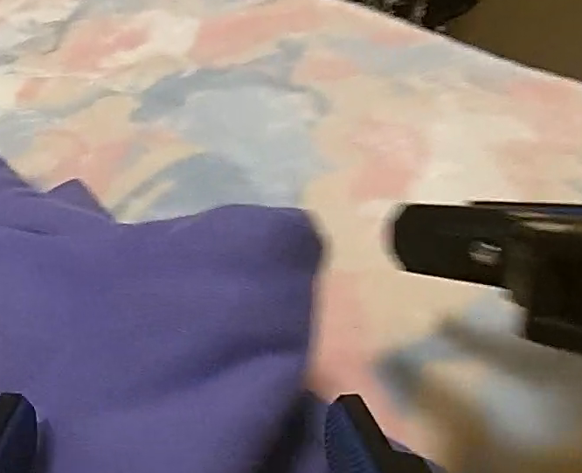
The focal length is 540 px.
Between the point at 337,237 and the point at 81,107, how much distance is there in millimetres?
238

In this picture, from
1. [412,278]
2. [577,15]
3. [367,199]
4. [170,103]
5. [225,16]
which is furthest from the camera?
[577,15]

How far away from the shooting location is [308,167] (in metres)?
0.321

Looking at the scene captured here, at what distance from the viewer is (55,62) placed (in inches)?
17.65

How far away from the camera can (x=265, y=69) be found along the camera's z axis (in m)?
0.401

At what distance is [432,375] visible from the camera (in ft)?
0.649

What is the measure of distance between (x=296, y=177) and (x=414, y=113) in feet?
0.336

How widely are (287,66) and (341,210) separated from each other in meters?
0.162

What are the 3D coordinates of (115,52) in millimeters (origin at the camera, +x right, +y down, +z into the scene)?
(-152, -167, 448)

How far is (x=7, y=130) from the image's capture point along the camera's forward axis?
0.365m

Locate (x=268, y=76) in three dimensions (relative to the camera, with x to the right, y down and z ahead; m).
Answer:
(-0.014, -0.120, 0.394)

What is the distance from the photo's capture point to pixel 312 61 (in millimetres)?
406

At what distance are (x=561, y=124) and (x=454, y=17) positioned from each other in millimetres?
687

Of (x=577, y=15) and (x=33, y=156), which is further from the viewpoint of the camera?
(x=577, y=15)

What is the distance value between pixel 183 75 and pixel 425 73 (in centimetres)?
18.7

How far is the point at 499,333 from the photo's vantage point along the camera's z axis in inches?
8.33

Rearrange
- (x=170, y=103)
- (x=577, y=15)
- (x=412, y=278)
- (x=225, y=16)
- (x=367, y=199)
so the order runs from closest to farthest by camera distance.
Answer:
(x=412, y=278), (x=367, y=199), (x=170, y=103), (x=225, y=16), (x=577, y=15)

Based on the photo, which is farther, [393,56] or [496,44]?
[496,44]

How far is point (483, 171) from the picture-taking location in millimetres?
307

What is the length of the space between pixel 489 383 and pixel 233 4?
42.8 centimetres

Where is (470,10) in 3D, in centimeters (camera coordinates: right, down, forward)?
(36.0, -42.5, 93.7)

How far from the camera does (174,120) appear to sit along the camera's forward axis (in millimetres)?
366
